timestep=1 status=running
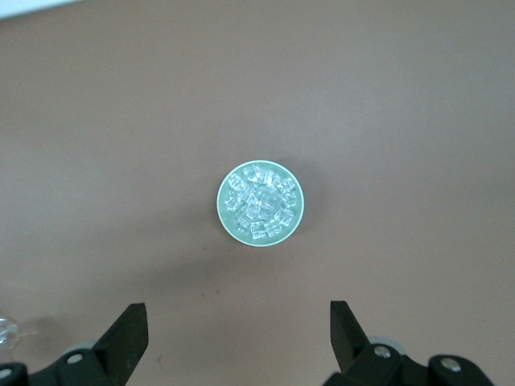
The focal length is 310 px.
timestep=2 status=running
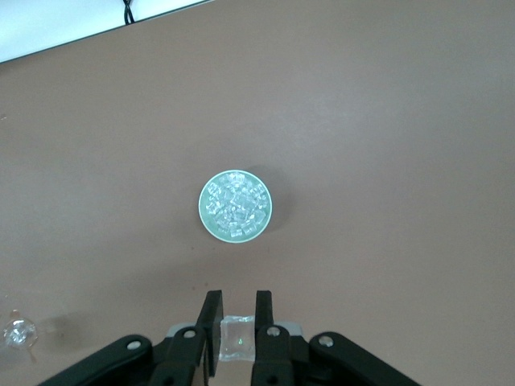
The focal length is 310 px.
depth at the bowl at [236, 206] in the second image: 58.3 cm
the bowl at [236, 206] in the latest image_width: 13.7 cm
